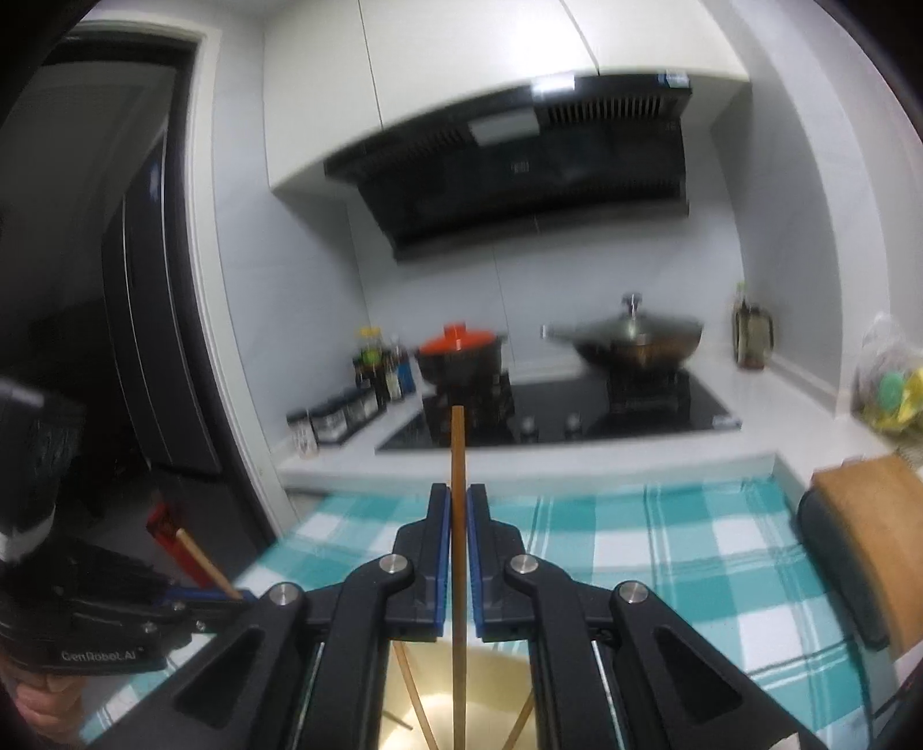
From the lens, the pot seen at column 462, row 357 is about 0.785 meters away.
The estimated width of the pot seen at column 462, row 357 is 0.202 meters.
